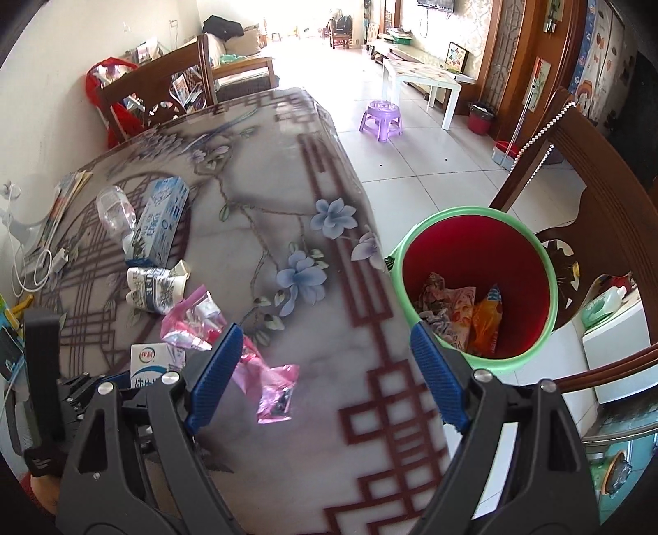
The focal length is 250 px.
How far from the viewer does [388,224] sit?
48.35 inches

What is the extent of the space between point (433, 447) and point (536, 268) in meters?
0.284

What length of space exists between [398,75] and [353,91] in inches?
32.84

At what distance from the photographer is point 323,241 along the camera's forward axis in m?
0.290

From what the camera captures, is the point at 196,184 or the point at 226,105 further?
the point at 226,105

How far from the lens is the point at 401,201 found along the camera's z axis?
1316 millimetres

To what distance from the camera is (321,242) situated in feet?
0.949

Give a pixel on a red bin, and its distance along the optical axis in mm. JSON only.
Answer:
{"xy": [473, 254], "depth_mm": 387}

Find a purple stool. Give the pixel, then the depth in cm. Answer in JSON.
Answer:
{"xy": [383, 118], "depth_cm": 153.0}

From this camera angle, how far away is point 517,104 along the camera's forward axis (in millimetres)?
1311

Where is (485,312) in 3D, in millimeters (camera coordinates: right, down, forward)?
(271, 93, 364)

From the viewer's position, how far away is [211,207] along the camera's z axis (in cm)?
33.1

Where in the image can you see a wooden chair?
(576,165)

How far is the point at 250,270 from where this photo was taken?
27.5cm

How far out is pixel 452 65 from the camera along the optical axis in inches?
72.28

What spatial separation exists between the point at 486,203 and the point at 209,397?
1654mm

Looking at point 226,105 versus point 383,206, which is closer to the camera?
point 226,105

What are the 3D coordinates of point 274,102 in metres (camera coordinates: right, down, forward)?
(-0.122, -0.365, 0.506)

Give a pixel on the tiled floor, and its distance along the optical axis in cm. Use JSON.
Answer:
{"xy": [391, 157], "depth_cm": 153.0}

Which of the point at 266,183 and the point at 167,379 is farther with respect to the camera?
the point at 266,183

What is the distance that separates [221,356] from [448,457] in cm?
22.5
